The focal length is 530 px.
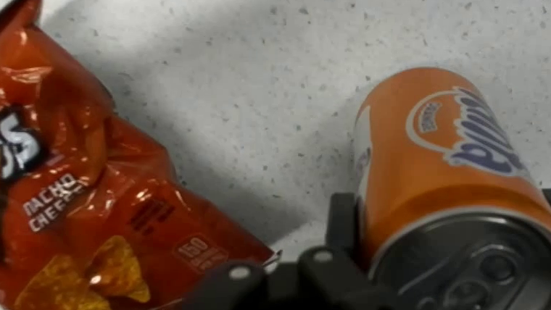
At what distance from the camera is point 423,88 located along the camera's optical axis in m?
0.185

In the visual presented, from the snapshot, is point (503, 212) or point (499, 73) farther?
point (499, 73)

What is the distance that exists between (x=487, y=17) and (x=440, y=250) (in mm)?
124

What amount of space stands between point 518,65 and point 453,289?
0.417ft

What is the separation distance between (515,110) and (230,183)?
5.30 inches

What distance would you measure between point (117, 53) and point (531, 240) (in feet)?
0.587

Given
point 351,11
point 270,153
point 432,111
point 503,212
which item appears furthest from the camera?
point 270,153

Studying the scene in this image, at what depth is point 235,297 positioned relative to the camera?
4.26 inches

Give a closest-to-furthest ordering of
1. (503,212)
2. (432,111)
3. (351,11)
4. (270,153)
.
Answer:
(503,212) → (432,111) → (351,11) → (270,153)

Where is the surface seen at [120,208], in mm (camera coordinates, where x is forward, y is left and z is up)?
(201, 55, -19)

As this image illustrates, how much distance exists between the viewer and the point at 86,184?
0.198 meters

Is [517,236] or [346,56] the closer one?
[517,236]

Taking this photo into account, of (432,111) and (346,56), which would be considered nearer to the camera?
(432,111)

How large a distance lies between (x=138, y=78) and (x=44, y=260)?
8.1cm

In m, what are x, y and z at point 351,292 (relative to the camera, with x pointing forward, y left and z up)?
(0.102, -0.015, -0.027)

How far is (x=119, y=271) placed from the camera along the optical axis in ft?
0.702

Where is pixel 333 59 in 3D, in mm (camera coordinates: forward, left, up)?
(221, -24, 40)

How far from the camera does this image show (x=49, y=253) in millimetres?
207

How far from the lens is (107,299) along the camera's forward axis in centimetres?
22.2

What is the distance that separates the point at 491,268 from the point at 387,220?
0.028 m

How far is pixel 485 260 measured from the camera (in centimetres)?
12.4

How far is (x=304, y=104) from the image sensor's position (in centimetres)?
23.3

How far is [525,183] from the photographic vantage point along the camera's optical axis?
13.1 cm
